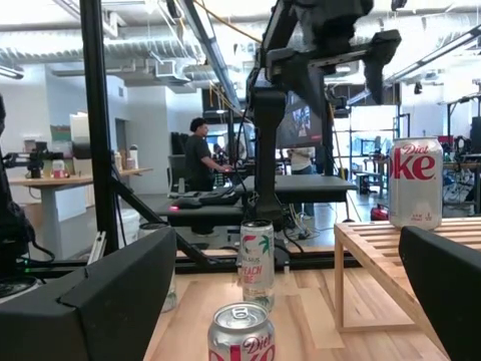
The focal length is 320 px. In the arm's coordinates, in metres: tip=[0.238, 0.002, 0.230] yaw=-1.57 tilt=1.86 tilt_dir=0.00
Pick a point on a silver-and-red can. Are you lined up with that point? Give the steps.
Silver-and-red can: pixel (242, 330)
Going straight down, the gripper lands: below the image
Gap right in the image ≈ -0.030 m
Gap up in the image ≈ 0.176 m
Image right, in the arm's axes = (cos(yaw), sin(yaw)) = (cos(-1.57), sin(-1.57)) = (0.001, -1.000)
Image up, in the arm's axes = (-sin(yaw), cos(yaw)) = (1.000, 0.001)
Move = gap right × image right + gap up × image up = -0.030 × (0.001, -1.000) + 0.176 × (1.000, 0.001) = (0.176, 0.030) m
Target = tip + move = (0.238, 0.002) + (0.176, 0.030) = (0.414, 0.032) m
Distance to move = √(0.176² + 0.030²) = 0.179 m
Lined up (within 0.02 m)? 0.179 ≥ 0.02, so no
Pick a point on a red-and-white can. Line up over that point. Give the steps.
Red-and-white can: pixel (416, 165)
Going straight down, the gripper lands: below the image
Gap right in the image ≈ 0.191 m
Gap up in the image ≈ 0.315 m
Image right, in the arm's axes = (cos(yaw), sin(yaw)) = (cos(-1.57), sin(-1.57)) = (0.001, -1.000)
Image up, in the arm's axes = (-sin(yaw), cos(yaw)) = (1.000, 0.001)
Move = gap right × image right + gap up × image up = 0.191 × (0.001, -1.000) + 0.315 × (1.000, 0.001) = (0.315, -0.191) m
Target = tip + move = (0.238, 0.002) + (0.315, -0.191) = (0.553, -0.189) m
Distance to move = √(0.315² + (-0.191)²) = 0.368 m
Lined up to begin with (within 0.02 m)? 0.368 ≥ 0.02, so no
